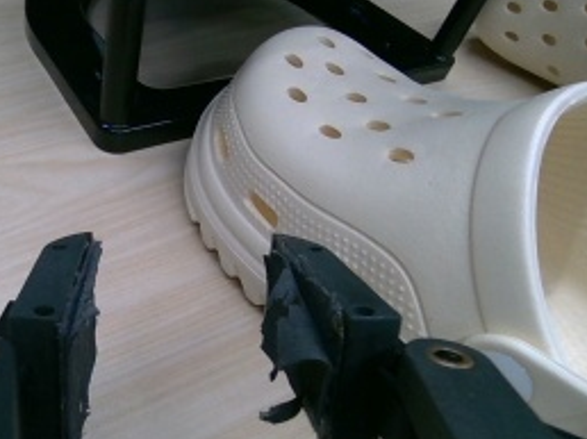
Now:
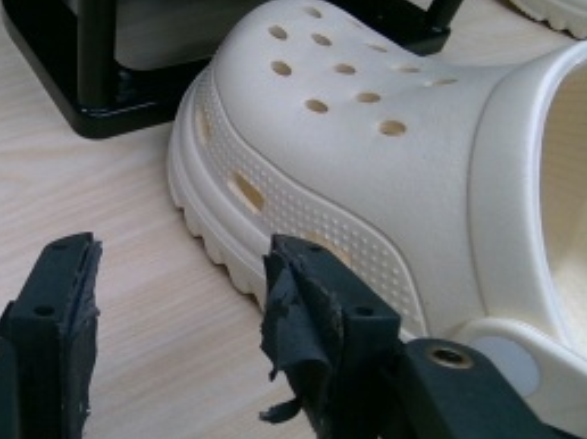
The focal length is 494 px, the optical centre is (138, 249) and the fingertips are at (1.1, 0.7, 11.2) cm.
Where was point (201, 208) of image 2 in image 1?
[216, 221]
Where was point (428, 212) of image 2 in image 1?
[433, 235]
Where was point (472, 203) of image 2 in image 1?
[474, 228]
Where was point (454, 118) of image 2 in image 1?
[458, 149]
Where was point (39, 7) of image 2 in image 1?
[60, 24]
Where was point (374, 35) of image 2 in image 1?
[384, 66]
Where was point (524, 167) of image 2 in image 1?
[522, 197]
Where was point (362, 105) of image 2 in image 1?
[373, 133]
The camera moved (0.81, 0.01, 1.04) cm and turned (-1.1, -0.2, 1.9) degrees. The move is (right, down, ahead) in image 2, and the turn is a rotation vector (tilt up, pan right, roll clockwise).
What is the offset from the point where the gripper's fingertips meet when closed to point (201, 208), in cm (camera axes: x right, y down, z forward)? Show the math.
Match in image 1: (216, 221)
Lens distortion: small
Corrected for the turn = (216, 221) rotated by (1.1, 0.2, -1.9) degrees = (217, 209)
Parallax in x = 217 - 201 = 16 px
Pixels from centre = 217 - 138 = 79 px
Depth = (focal length * move right - pixels from centre * move ahead) / parallax = (494 * 0.81 - 79 * 1.04) / 16 = (400.14 - 82.16) / 16 = 317.98 / 16 = 19.9 cm
Right of the camera = (x - centre x) * depth / focal length = (201 - 138) * 19.9 / 494 = 2.5 cm
Down from the camera = (y - centre y) * depth / focal length = (208 - 249) * 19.9 / 494 = -1.7 cm
From the fingertips = (right, down, depth) - fingertips = (2.5, -1.7, 19.9) - (1.1, 0.7, 11.2) = (1.4, -2.4, 8.7) cm
Between the fingers? no
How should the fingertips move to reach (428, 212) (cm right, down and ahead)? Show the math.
Match in image 1: (433, 235)
Lens distortion: small
Corrected for the turn = (433, 235) rotated by (1.1, 0.2, -1.9) degrees = (435, 216)
Parallax in x = 435 - 428 = 7 px, too small to triangulate
Depth ≈ 13.2 cm
Right of the camera = (x - centre x) * depth / focal length = (428 - 138) * 13.2 / 494 = 7.7 cm
Down from the camera = (y - centre y) * depth / focal length = (212 - 249) * 13.2 / 494 = -1.0 cm
From the fingertips = (right, down, depth) - fingertips = (7.7, -1.0, 13.2) - (1.1, 0.7, 11.2) = (6.6, -1.7, 2.0) cm
Between the fingers? no
